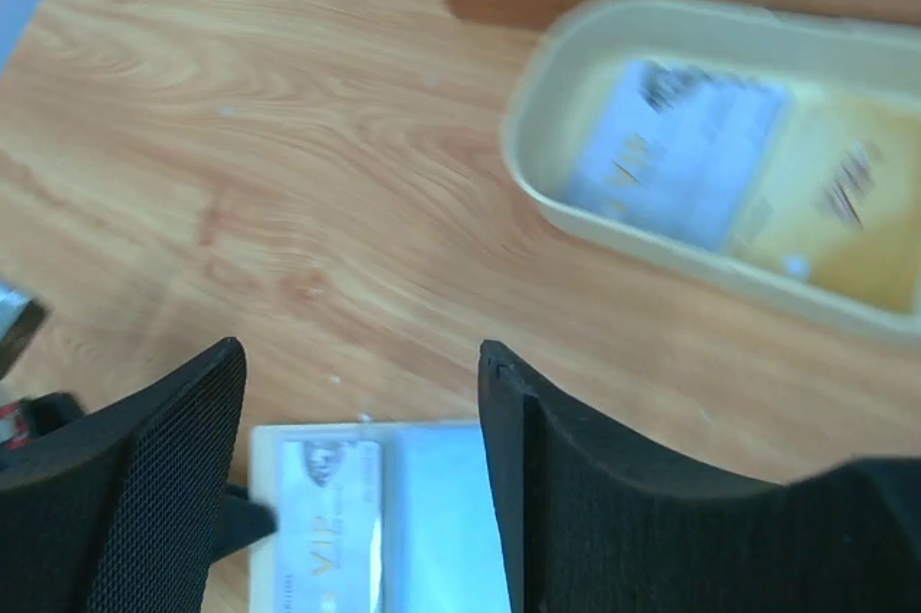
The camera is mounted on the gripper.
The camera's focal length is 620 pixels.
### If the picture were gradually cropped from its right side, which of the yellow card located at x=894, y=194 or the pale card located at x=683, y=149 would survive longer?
the pale card

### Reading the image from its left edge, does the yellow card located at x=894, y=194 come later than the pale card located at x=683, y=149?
yes

